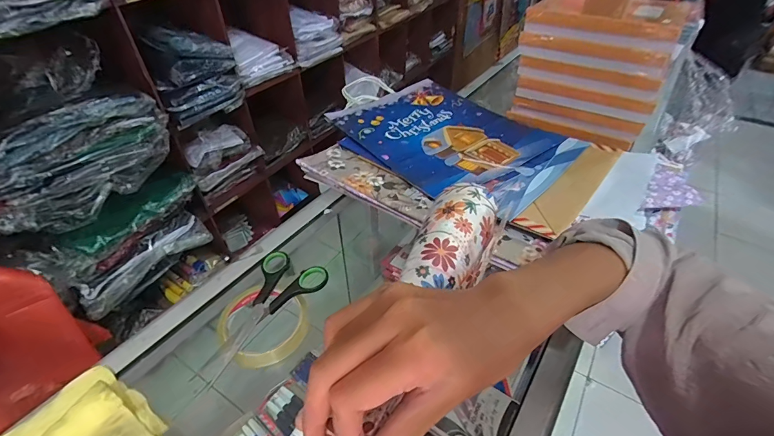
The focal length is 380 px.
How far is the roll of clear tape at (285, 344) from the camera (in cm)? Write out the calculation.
Edges: (216, 326), (310, 326)
Physical span across the view: about 10.0 cm
Span in pixels = 310 - 216 = 94 px
Distance from the camera = focal length * physical span / span in pixels = 380 * 10.0 / 94 = 40.4 cm
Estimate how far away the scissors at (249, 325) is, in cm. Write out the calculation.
Edges: (195, 392), (328, 273)
Physical span across the view: about 19.0 cm
Span in pixels = sqrt((328 - 195)^2 + (392 - 273)^2) = 178 px
Distance from the camera = focal length * physical span / span in pixels = 380 * 19.0 / 178 = 40.6 cm
